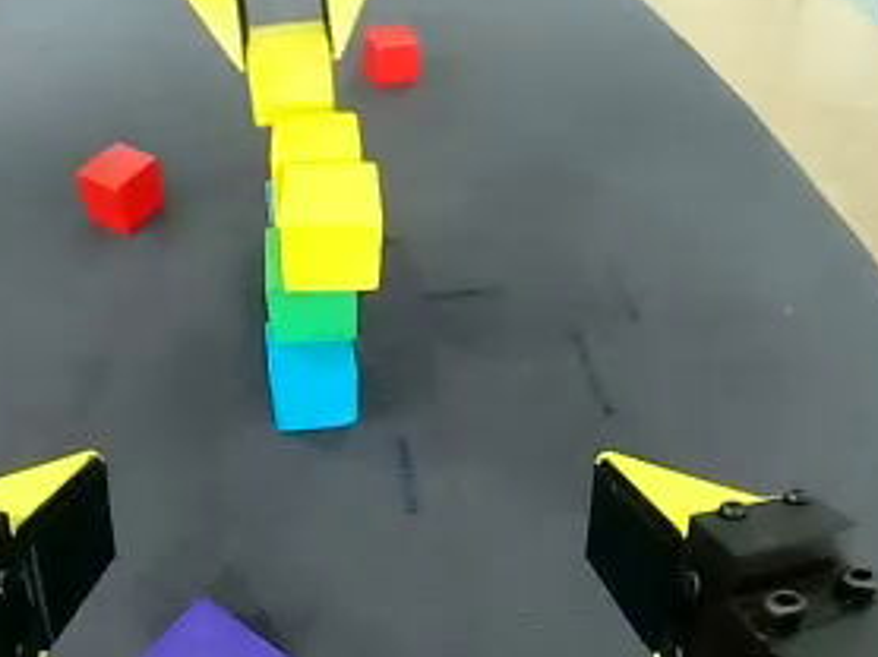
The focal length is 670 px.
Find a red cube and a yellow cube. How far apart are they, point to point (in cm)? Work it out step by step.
Red cube: pixel (118, 181), depth: about 30.5 cm
Yellow cube: pixel (330, 206), depth: about 20.0 cm
Gap in the image plane: about 11.1 cm
Depth gap = 30.5 - 20.0 = 10.5 cm
Total distance = sqrt(gap in the image plane^2 + depth gap^2) = sqrt(11.1^2 + 10.5^2) = 15.3 cm
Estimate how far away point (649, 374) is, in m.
0.261
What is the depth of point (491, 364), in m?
0.266
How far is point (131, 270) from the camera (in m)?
0.301
